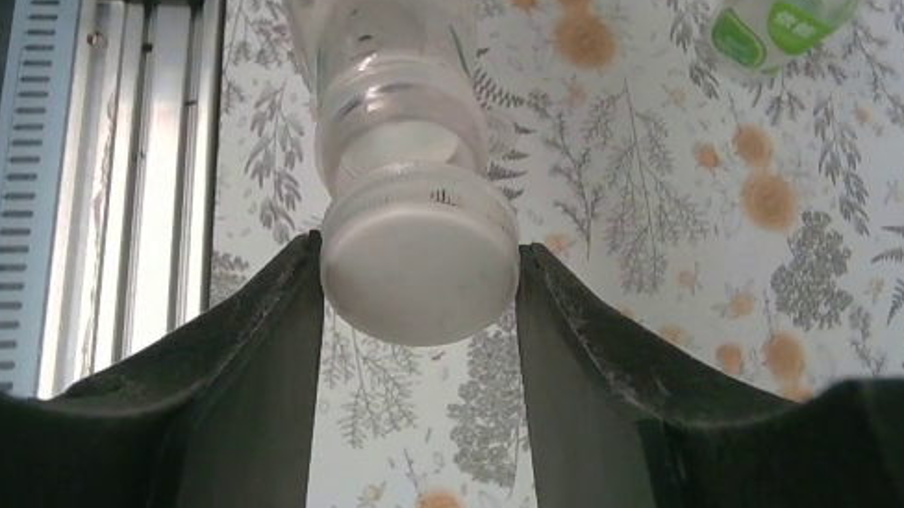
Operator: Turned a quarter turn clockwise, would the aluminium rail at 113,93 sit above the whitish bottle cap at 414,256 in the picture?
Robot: yes
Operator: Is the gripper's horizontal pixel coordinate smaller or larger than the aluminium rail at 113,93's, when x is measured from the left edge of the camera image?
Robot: larger
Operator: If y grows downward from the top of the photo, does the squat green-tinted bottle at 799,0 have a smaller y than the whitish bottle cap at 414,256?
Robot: yes
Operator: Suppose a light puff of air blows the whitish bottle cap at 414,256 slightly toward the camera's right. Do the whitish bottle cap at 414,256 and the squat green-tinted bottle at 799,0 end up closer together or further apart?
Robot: closer together
